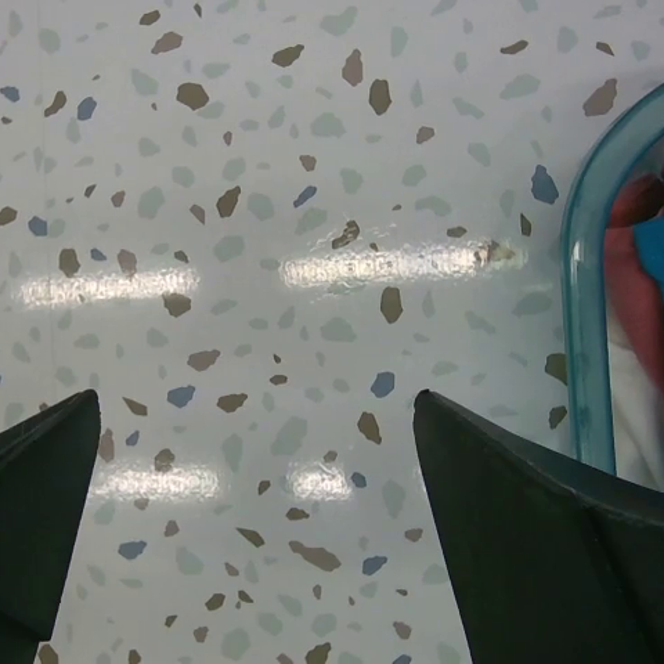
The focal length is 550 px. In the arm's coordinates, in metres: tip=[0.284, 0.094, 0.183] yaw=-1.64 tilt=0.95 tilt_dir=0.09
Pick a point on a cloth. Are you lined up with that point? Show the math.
Cloth: at (661, 238)
Where the gripper would land, going straight down: (321, 387)
Gap right in the picture ≈ 0.150 m
Gap up in the picture ≈ 0.065 m
Picture right, in the arm's axes = (cos(yaw), sin(yaw)) = (cos(-1.64), sin(-1.64)) = (-0.069, -0.998)
Picture up, in the arm's axes = (-sin(yaw), cos(yaw)) = (0.998, -0.069)
Move = gap right · picture right + gap up · picture up = 0.150 · (-0.069, -0.998) + 0.065 · (0.998, -0.069) = (0.055, -0.154) m
New position = tip + move = (0.284, 0.094) + (0.055, -0.154) = (0.339, -0.060) m
Length of the move = √(0.055² + (-0.154)²) = 0.164 m
Lined up (within 0.02 m)? 0.164 ≥ 0.02, so no
